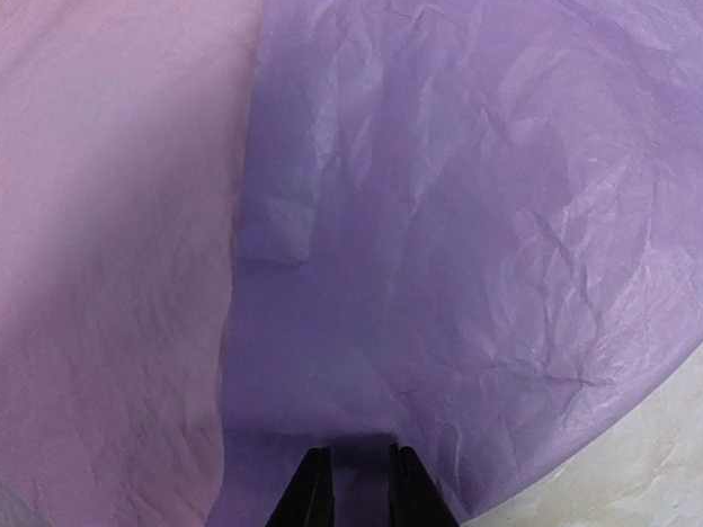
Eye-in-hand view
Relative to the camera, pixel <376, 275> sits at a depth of 9.8cm.
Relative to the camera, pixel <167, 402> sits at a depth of 10.7cm.
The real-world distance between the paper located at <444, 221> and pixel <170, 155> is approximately 8.1cm.
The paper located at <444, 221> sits 9.6cm from the camera.
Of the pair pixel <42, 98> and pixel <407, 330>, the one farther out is pixel <42, 98>.
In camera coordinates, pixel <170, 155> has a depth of 10.9cm.
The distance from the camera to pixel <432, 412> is 9.4cm.
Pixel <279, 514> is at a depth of 6.4cm.
